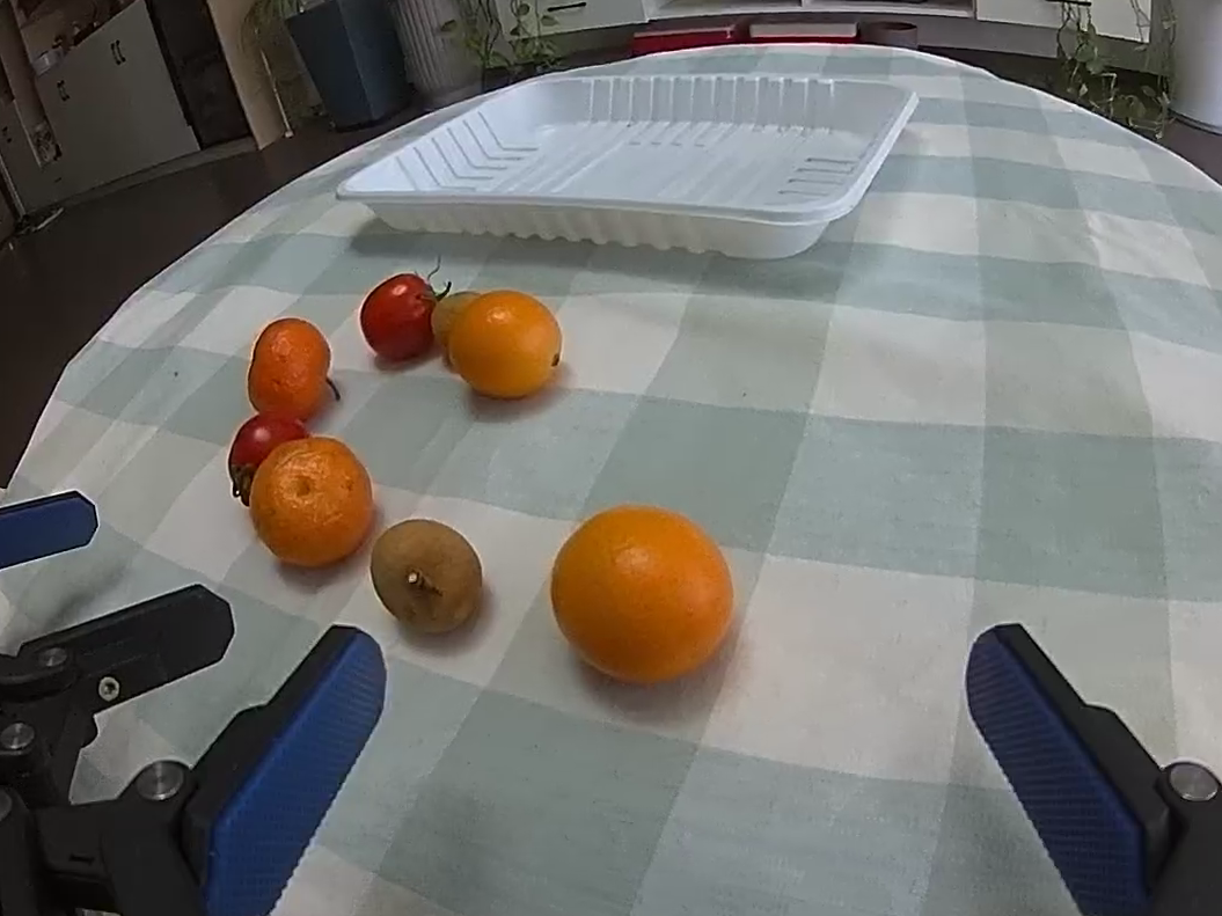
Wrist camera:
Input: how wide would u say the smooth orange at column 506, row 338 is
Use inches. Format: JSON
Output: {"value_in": 1.4}
